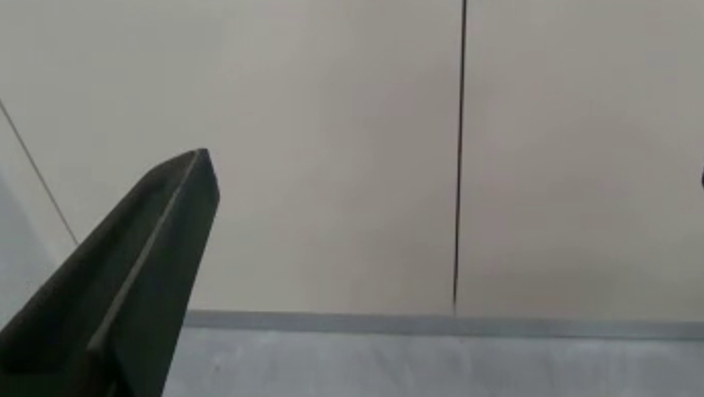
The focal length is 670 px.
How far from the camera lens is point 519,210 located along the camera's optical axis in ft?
1.973

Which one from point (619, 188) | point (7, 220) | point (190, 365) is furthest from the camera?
point (190, 365)

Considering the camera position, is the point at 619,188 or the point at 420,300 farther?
the point at 420,300

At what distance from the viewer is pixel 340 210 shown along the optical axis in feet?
2.054

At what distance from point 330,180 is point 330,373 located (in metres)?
0.312

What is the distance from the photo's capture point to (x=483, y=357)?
2.655ft

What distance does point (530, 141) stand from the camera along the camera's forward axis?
1.790 feet

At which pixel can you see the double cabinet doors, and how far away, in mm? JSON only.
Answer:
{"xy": [621, 88], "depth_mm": 498}

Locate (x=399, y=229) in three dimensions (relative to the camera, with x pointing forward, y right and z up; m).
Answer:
(0.636, 0.046, -0.029)

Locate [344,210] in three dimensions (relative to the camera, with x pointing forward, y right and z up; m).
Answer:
(0.625, -0.006, -0.012)

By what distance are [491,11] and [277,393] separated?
0.529 m

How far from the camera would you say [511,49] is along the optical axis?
488 mm

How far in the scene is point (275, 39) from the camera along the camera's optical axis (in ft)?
1.662

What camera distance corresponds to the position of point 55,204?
66.2 cm

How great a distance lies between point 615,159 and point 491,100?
124 mm

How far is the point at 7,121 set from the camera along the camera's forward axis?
596 mm

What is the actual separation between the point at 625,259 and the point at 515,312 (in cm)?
13.6

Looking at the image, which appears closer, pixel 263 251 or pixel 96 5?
pixel 96 5
